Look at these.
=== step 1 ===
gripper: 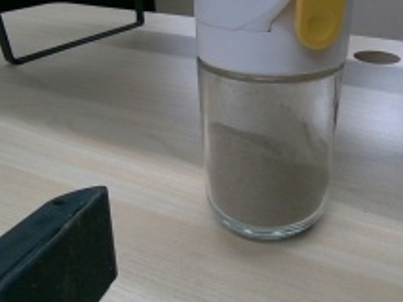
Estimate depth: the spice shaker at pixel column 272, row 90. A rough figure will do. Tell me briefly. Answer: 17 centimeters or so.
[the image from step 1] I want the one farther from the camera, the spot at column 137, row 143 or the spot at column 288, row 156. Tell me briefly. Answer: It's the spot at column 137, row 143.
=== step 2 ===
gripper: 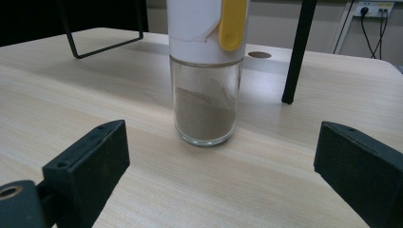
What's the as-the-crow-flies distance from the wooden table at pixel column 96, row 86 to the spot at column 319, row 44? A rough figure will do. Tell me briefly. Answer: It comes to 133 centimeters.
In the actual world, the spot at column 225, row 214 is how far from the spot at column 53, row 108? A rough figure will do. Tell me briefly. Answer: It's about 25 centimeters.
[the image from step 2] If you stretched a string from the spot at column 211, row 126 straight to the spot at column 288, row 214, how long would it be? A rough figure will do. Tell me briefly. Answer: My estimate is 9 centimeters.
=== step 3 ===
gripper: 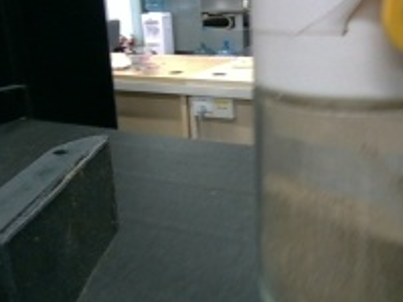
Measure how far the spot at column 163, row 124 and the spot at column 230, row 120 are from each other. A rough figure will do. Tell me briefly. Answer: Straight line: 31 centimeters.
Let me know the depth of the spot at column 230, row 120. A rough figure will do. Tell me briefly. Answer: 154 centimeters from the camera.
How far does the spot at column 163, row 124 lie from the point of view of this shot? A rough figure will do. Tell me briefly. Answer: Roughly 173 centimeters from the viewpoint.
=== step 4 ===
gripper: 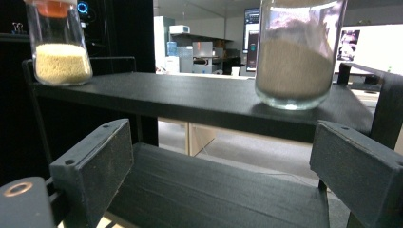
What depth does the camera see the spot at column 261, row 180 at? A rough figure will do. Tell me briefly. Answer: It's roughly 31 centimeters from the lens.
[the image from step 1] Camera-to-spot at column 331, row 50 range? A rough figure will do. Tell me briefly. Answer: I'd say 16 centimeters.
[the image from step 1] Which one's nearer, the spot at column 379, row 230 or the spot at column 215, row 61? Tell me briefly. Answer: I'd say the spot at column 215, row 61.
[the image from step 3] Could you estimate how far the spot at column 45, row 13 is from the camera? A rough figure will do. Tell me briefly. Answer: It's about 138 centimeters away.
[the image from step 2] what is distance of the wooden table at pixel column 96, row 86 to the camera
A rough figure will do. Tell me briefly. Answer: Somewhere near 32 centimeters.
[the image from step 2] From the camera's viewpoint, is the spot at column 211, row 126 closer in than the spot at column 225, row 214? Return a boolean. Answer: False
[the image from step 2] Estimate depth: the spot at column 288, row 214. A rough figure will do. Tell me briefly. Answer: I'd say 15 centimeters.
